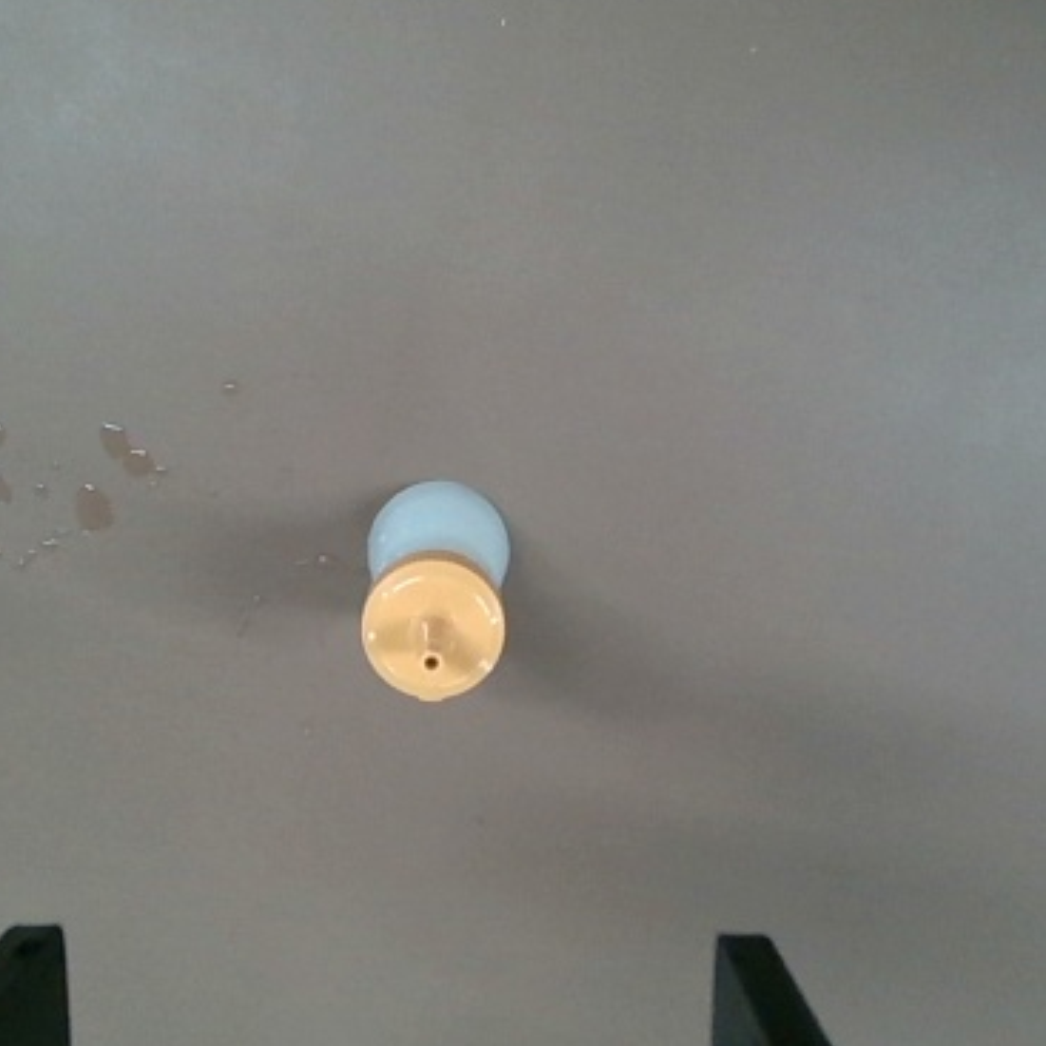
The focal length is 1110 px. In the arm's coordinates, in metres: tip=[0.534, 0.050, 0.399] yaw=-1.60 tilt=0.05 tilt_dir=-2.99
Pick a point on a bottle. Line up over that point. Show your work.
Bottle: at (431, 597)
Spot straight below the gripper: (429, 610)
Gap right in the image ≈ 0.001 m
Gap up in the image ≈ 0.004 m
Image right, in the arm's axes = (cos(yaw), sin(yaw)) = (cos(-1.60), sin(-1.60)) = (-0.029, -1.000)
Image up, in the arm's axes = (-sin(yaw), cos(yaw)) = (1.000, -0.029)
Move = gap right × image right + gap up × image up = 0.001 × (-0.029, -1.000) + 0.004 × (1.000, -0.029) = (0.004, -0.001) m
Target = tip + move = (0.534, 0.050) + (0.004, -0.001) = (0.538, 0.049) m
Distance to move = √(0.004² + (-0.001)²) = 0.004 m
Already lined up (within 0.02 m)? 0.004 < 0.02, so yes
